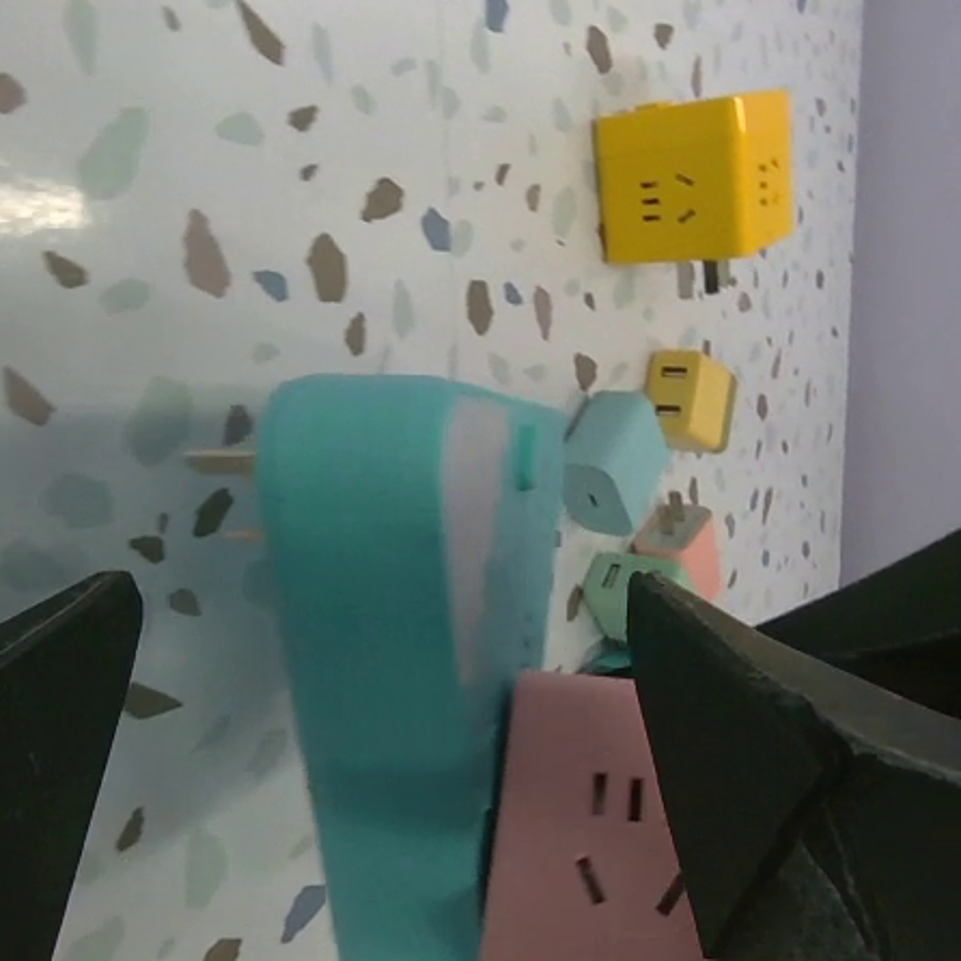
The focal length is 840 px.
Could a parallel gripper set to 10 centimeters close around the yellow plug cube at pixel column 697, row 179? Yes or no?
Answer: Yes
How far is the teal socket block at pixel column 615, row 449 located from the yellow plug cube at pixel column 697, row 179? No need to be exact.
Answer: 11 centimeters
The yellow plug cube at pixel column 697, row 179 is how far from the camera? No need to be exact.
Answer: 31 centimeters
